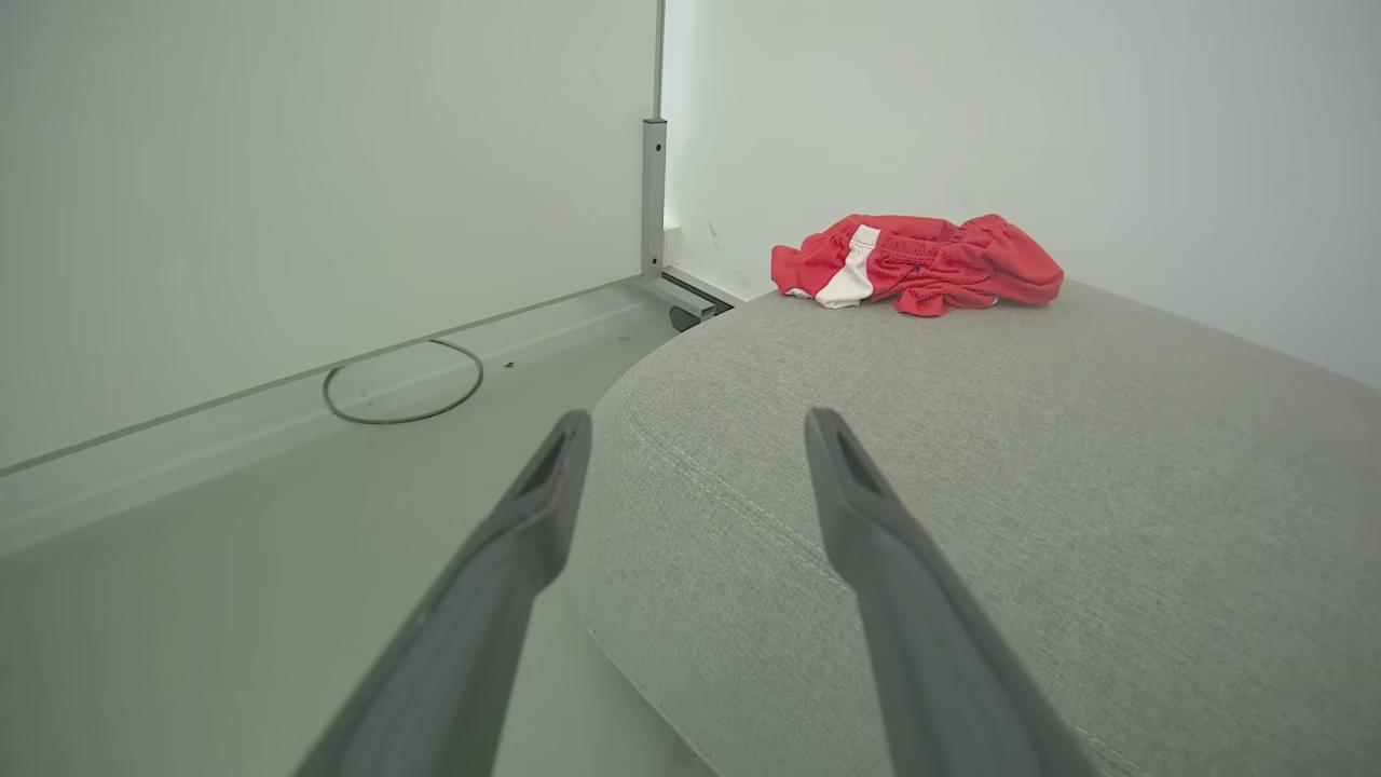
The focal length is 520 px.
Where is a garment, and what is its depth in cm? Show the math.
Location: (928, 260)
Edges: (771, 265), (1058, 265)
Size in the image = 1058 − 771 = 287 px
Real size ≈ 22.9 cm
Distance = focal length × real size / size in the image = 520 × 22.9 / 287 = 41.5 cm
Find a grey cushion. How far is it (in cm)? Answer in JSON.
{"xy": [1129, 460], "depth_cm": 27.7}
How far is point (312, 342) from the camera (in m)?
0.716
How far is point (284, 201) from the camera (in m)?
0.618
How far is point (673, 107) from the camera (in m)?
0.960
